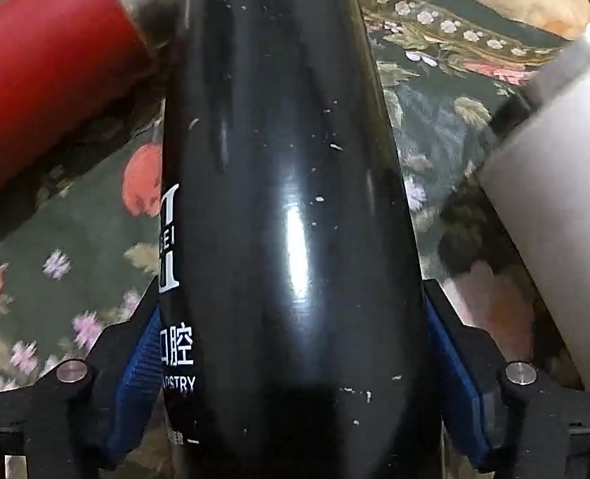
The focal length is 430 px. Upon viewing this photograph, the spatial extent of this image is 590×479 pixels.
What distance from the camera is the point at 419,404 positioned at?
0.08 metres

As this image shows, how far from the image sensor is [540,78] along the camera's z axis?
0.293 feet

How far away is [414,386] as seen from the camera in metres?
0.08

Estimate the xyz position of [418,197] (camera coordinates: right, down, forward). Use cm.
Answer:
(4.3, -1.4, 14.7)

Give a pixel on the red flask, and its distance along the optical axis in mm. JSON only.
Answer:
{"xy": [9, 107], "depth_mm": 114}

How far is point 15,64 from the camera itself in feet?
0.36

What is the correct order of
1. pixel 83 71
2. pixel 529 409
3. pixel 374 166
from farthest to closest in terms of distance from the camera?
1. pixel 83 71
2. pixel 374 166
3. pixel 529 409

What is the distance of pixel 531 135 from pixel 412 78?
0.08m

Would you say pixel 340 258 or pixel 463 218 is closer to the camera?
pixel 340 258

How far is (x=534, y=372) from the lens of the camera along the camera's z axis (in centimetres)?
8.0

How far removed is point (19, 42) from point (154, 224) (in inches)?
3.13

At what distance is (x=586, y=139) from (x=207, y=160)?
8.3 centimetres

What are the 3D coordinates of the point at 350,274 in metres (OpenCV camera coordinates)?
(0.010, 0.007, 0.082)

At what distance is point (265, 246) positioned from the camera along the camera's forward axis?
0.268 ft

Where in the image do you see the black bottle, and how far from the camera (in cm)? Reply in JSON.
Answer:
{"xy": [296, 206], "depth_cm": 8.3}

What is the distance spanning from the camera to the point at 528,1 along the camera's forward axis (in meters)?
0.27

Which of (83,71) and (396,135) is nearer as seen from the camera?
(83,71)

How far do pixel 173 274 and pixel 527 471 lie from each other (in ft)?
0.25

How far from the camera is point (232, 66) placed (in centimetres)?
9.1
